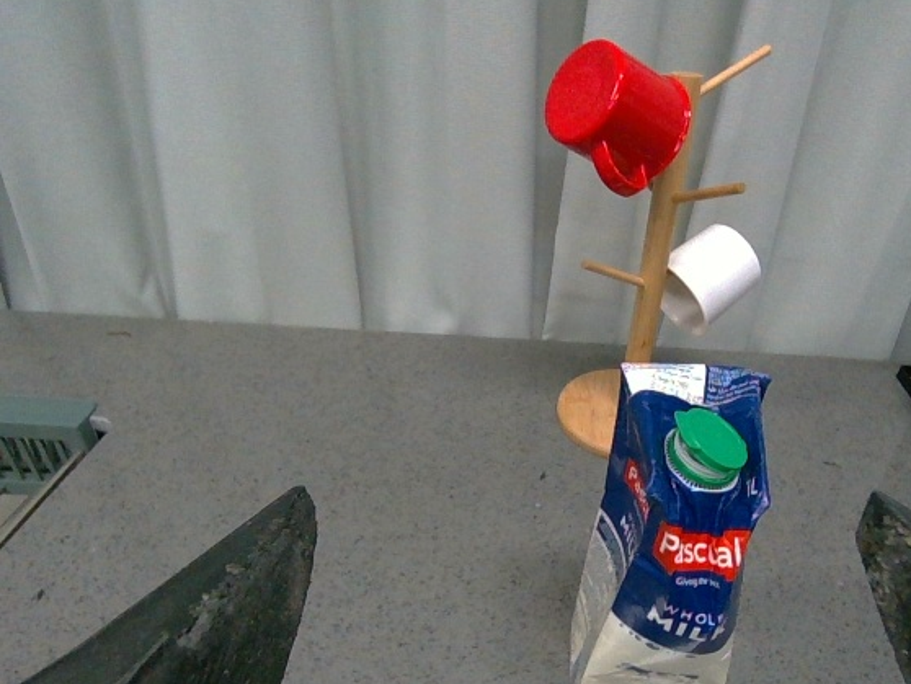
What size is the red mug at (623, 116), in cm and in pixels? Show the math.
Actual size ≈ 9.3 cm
Edge pixels: (563, 61), (671, 159)
Size in the image = √((671 − 563)² + (159 − 61)²) = 146 px
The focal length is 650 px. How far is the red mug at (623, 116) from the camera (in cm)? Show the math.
Depth = focal length × actual size / size in the image = 650 × 9.3 / 146 = 41.4 cm
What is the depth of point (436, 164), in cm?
61.5
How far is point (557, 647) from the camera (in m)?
0.397
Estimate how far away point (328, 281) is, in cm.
68.2
